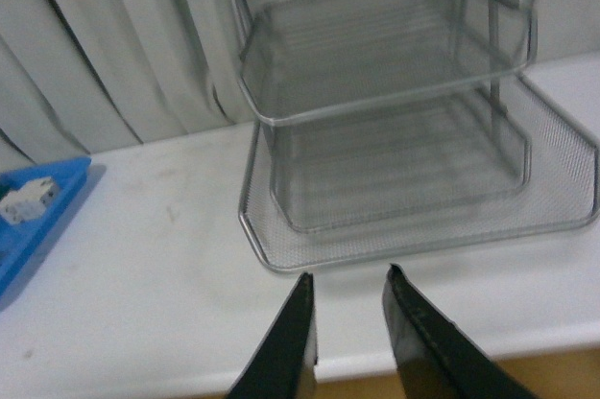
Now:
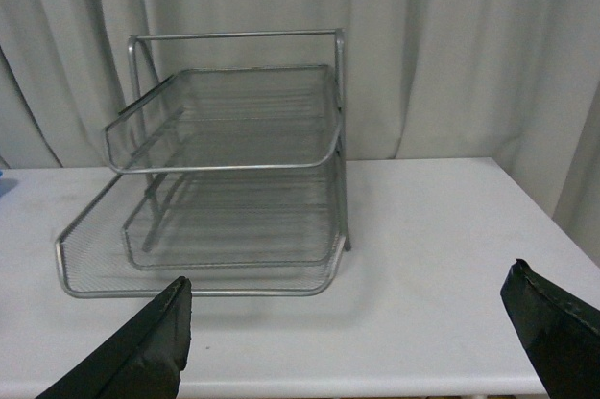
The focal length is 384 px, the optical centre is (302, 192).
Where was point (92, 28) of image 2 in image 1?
[37, 10]
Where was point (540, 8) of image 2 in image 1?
out of view
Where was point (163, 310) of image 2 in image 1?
on the gripper
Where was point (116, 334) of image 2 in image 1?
on the gripper
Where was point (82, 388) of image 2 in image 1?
on the gripper
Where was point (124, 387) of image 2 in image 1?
on the gripper
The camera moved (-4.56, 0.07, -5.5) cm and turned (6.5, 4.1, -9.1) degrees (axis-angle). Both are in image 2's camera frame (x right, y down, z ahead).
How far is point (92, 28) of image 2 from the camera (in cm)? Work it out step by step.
In image 1: (37, 10)
Lens distortion: small
With the camera's turn undone = (37, 10) rotated by (-6.5, -4.1, 9.1) degrees = (39, 12)
Disparity in x = 39 − 92 = -53 px
Pixels from centre = 39 − 302 = -263 px
Depth = (focal length × move right − pixels from centre × move ahead) / disparity = (384 × (-4.56) − (-263) × (-5.5)) / (-53) = (-1751.04 − 1446.5) / (-53) = -3197.54 / (-53) = 60.3 cm
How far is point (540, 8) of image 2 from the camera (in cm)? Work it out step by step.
In image 1: out of view, so can't triangulate
Estimated depth ≈ 58.2 cm
